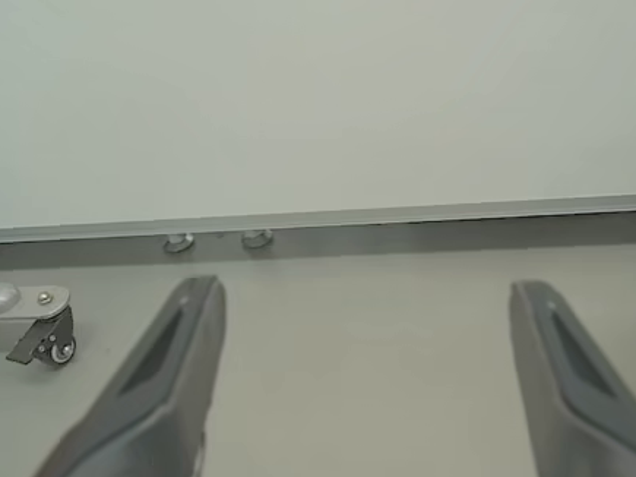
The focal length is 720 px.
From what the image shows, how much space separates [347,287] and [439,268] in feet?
0.341

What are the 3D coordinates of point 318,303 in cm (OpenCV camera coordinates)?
(0.1, 7.2, 77.8)

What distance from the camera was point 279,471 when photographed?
619 millimetres

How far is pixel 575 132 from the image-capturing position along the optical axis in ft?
2.215

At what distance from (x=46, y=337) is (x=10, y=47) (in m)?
0.288

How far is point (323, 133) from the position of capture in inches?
28.07

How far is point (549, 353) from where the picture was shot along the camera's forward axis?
9.1cm

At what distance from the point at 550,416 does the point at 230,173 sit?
689 mm

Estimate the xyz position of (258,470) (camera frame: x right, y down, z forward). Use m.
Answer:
(-0.051, 0.202, 0.623)

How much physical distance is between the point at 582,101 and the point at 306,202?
0.295 metres

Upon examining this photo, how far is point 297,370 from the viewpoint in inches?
27.82

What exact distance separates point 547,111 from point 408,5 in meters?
0.166

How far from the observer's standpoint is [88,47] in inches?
27.15

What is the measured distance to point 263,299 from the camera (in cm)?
80.2

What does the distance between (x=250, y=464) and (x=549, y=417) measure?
1.896ft

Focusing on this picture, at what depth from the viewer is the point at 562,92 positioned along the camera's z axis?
0.652m

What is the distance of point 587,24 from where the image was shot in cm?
61.0

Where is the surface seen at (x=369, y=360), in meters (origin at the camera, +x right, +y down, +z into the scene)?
(0.051, 0.120, 0.699)
